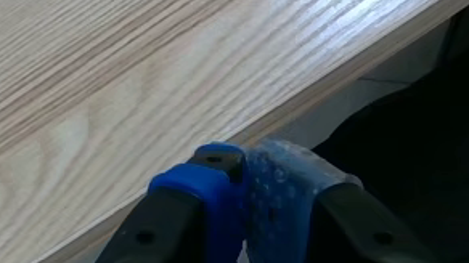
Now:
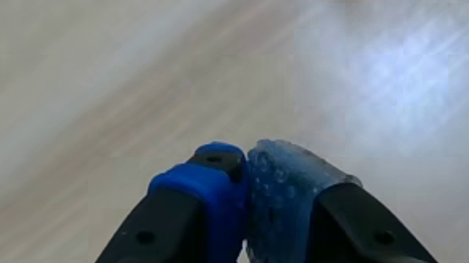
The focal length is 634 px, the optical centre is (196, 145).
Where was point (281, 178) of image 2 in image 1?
on the gripper
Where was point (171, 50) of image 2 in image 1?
out of view
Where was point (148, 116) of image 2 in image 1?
out of view
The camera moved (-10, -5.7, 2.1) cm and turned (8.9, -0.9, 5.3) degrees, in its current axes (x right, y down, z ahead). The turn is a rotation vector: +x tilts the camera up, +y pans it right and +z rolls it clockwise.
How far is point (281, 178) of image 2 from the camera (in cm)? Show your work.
Same point in image 1: it moves with the camera, so can't triangulate
Depth by eye ≈ 11.1 cm
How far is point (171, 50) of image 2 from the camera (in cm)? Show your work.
Same point in image 1: out of view, so can't triangulate
Depth by eye ≈ 25.8 cm
